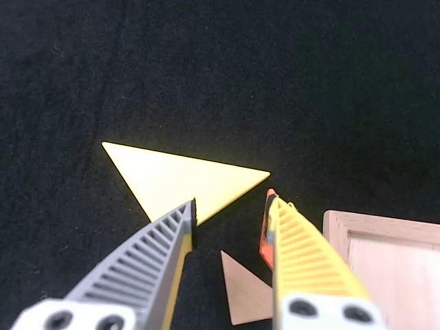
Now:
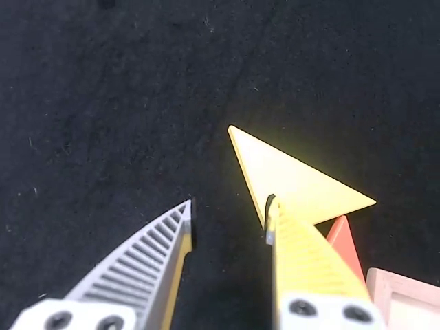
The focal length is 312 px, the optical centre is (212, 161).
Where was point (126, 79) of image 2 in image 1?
out of view
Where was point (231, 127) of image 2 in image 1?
[104, 144]
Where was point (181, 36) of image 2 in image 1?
[34, 71]
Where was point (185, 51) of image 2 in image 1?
[41, 85]
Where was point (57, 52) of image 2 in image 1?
out of view
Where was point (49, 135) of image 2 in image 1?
out of view
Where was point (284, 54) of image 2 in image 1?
[144, 53]
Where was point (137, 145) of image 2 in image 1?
[13, 195]
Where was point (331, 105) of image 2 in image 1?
[204, 88]
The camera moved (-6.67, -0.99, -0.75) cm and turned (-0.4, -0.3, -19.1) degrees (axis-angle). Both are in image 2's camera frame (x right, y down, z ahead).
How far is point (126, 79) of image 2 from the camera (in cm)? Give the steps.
Match in image 1: out of view, so can't triangulate
Depth by eye ~ 19.4 cm
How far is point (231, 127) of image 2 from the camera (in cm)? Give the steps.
Match in image 1: (104, 144)
Lens distortion: small
With the camera's turn undone = (104, 144) rotated by (0.4, 0.3, 19.1) degrees = (118, 108)
Shift in x = 118 - 231 = -113 px
Pixels from centre = 118 - 212 = -94 px
Depth = (focal length * move right - pixels from centre * move ahead) / shift = (312 * (-6.67) - (-94) * (-0.75)) / (-113) = (-2081.04 - 70.5) / (-113) = -2151.54 / (-113) = 19.0 cm
